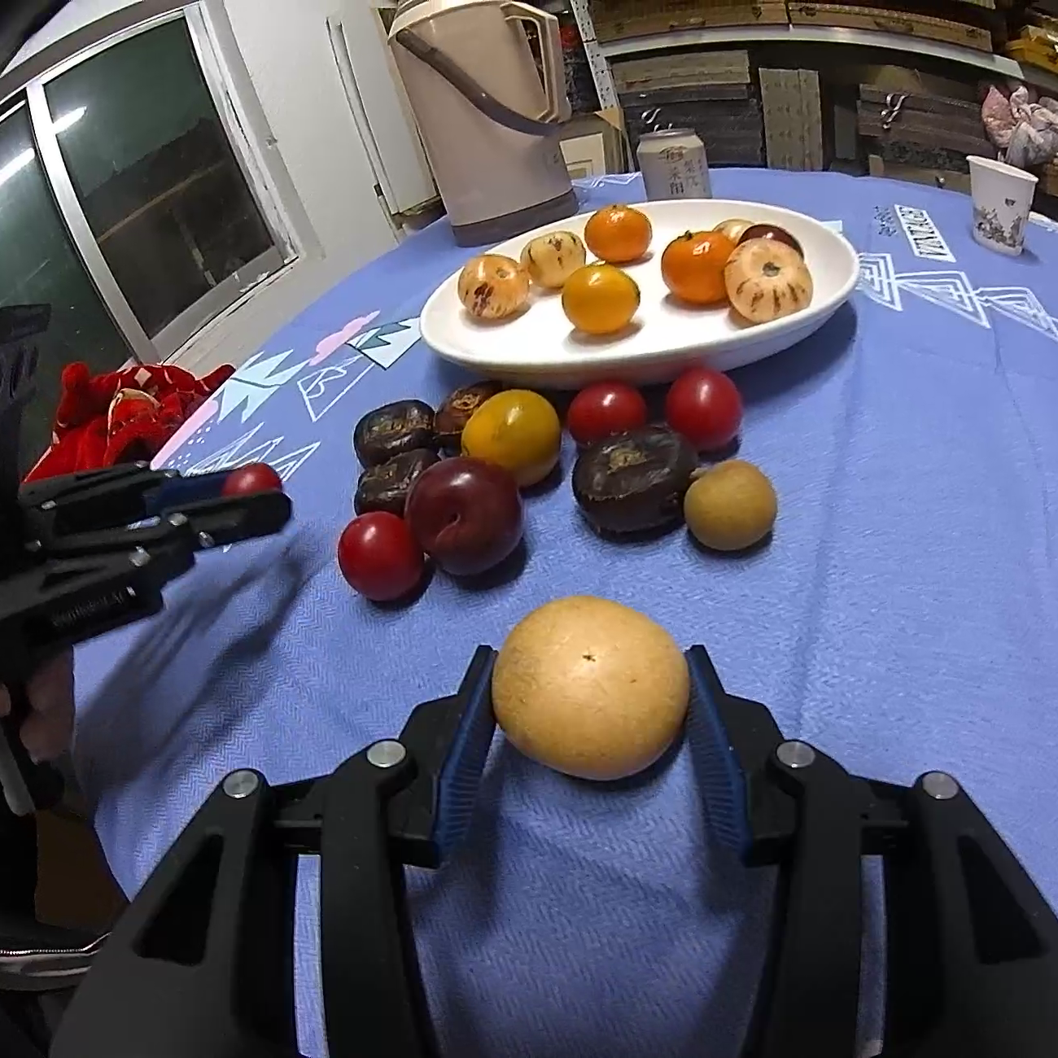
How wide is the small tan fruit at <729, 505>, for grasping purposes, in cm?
3.0cm
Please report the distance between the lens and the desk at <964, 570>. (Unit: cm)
12.9cm
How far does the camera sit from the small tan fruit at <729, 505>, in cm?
14.5cm
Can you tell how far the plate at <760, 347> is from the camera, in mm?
184mm
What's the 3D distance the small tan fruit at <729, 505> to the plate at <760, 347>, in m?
0.083m
